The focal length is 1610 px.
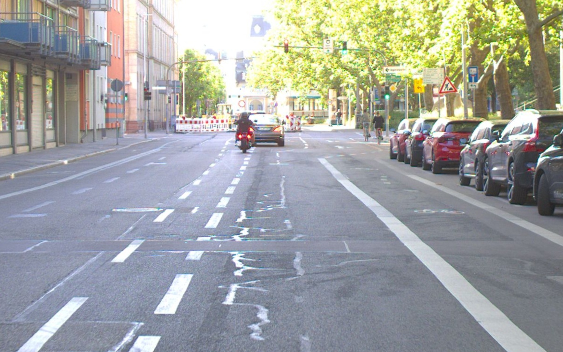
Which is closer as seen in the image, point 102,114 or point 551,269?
point 551,269

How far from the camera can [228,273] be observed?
14688 mm

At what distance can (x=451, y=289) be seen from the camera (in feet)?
44.1

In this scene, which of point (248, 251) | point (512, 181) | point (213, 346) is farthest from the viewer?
point (512, 181)

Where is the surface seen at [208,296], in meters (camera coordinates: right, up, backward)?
(-0.58, -0.97, -12.98)

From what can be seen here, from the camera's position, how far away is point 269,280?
549 inches

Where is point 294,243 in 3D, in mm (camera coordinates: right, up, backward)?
(144, -751, -17864)

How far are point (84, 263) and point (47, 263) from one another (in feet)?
1.30

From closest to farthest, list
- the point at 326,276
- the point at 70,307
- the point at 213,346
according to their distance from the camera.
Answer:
the point at 213,346
the point at 70,307
the point at 326,276

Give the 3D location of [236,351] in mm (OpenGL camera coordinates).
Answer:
(-280, -1081, -9981)

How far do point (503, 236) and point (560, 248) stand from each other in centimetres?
154

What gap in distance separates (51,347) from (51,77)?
179ft

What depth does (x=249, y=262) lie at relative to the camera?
51.5 ft

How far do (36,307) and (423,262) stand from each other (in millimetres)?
4844

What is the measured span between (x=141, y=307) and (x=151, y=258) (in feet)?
12.3

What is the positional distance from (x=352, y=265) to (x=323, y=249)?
6.59 feet

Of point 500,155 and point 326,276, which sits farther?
point 500,155

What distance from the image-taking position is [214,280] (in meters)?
14.0

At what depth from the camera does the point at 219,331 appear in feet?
35.8

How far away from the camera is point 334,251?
55.2 ft

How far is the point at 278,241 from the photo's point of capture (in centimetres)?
1815

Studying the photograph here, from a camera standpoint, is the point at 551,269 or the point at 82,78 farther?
the point at 82,78

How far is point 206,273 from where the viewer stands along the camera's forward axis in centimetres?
1461
